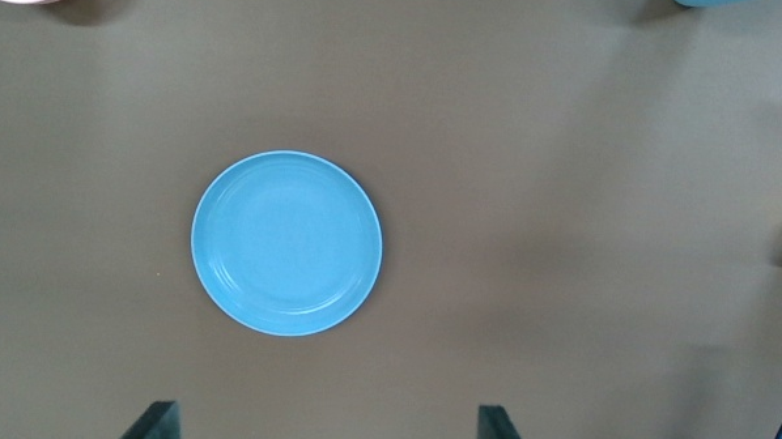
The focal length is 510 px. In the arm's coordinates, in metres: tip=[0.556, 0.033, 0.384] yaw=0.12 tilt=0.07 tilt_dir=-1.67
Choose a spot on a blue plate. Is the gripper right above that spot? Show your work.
Blue plate: pixel (287, 230)
Spot straight below the gripper: (358, 222)
Error right in the picture ~ -0.077 m
Error up in the picture ~ -0.009 m
Picture right, in the arm's axes = (cos(yaw), sin(yaw)) = (cos(0.12), sin(0.12)) = (0.993, 0.120)
Picture up, in the arm's axes = (-sin(yaw), cos(yaw)) = (-0.120, 0.993)
Move = error right * picture right + error up * picture up = -0.077 * (0.993, 0.120) + (-0.009) * (-0.120, 0.993) = (-0.075, -0.018) m
New position = tip + move = (0.556, 0.033) + (-0.075, -0.018) = (0.481, 0.015) m
Distance to move = sqrt((-0.075)**2 + (-0.018)**2) = 0.077 m
Lined up (within 0.02 m)? 0.077 >= 0.02, so no
